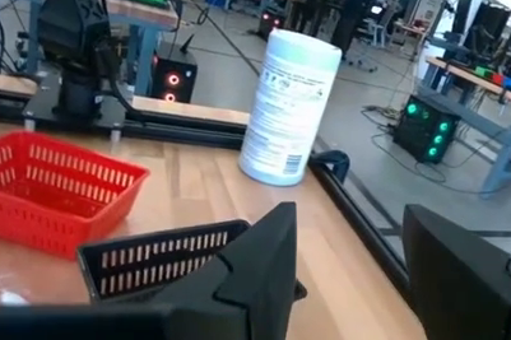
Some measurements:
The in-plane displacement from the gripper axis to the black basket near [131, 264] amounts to 17 cm left and 16 cm down.
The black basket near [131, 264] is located 30 cm from the end effector's fingertips.
